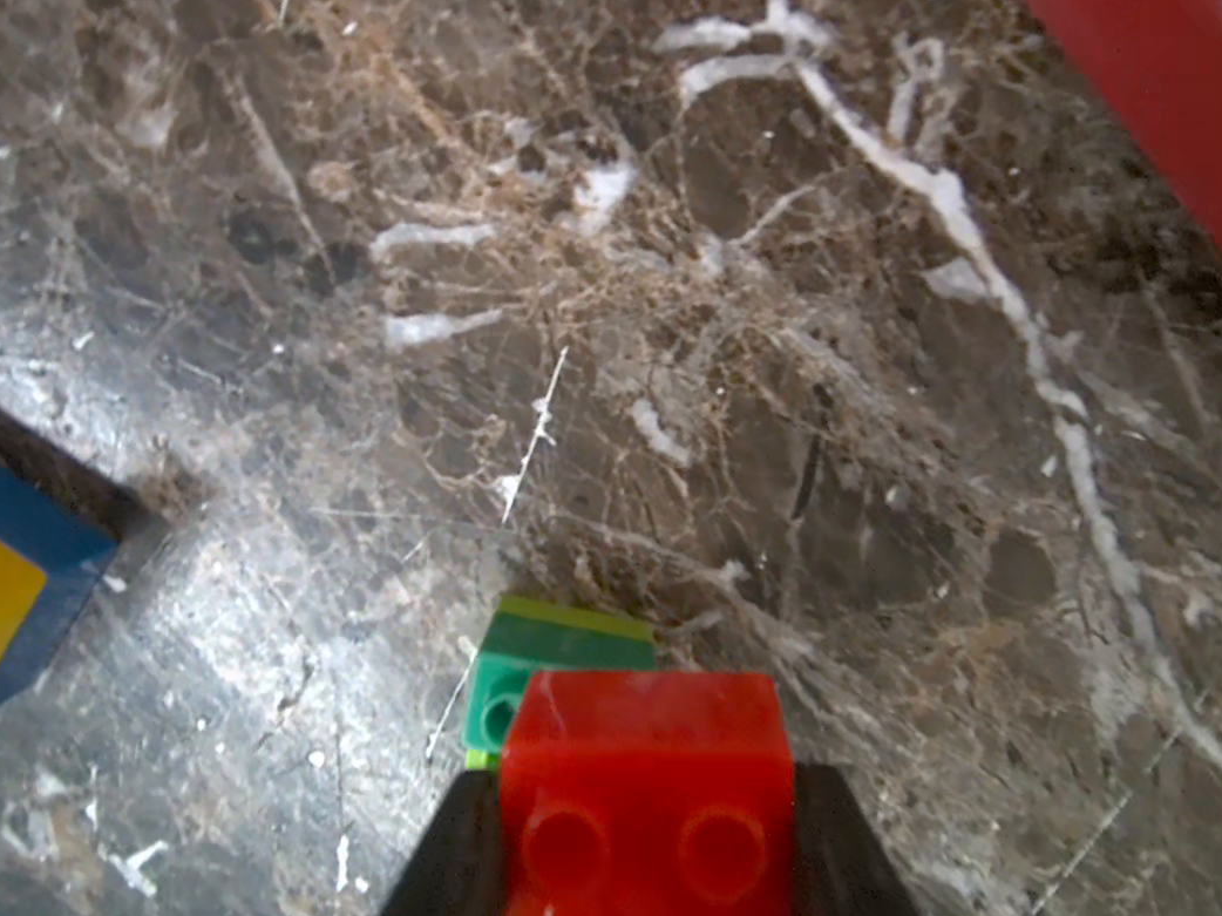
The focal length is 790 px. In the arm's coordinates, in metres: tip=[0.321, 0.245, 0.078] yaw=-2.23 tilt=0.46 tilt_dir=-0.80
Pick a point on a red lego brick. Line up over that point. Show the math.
Red lego brick: at (647, 855)
Going straight down, the gripper lands at: (654, 810)
Error right in the picture: about 0.000 m
Error up in the picture: about 0.002 m
Picture right, in the arm's axes = (cos(yaw), sin(yaw)) = (cos(-2.23), sin(-2.23)) = (-0.612, -0.790)
Picture up, in the arm's axes = (-sin(yaw), cos(yaw)) = (0.790, -0.612)
Move = error right * picture right + error up * picture up = 0.000 * (-0.612, -0.790) + 0.002 * (0.790, -0.612) = (0.002, -0.001) m
New position = tip + move = (0.321, 0.245) + (0.002, -0.001) = (0.323, 0.244) m
Distance to move = sqrt(0.002^2 + (-0.001)^2) = 0.002 m
Lined up before the move (within 0.02 m)? 0.002 < 0.02, so yes
